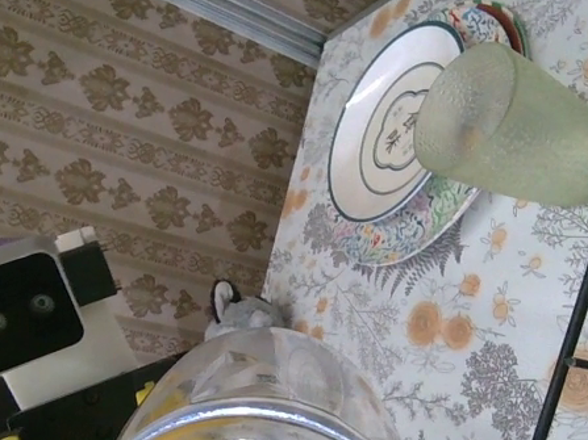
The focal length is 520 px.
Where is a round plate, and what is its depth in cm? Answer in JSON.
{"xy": [375, 172], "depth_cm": 53.9}
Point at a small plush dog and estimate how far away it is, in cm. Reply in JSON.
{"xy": [234, 313], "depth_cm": 63.9}
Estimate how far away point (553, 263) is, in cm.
35.4
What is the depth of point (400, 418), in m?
0.46
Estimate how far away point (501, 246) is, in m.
0.40
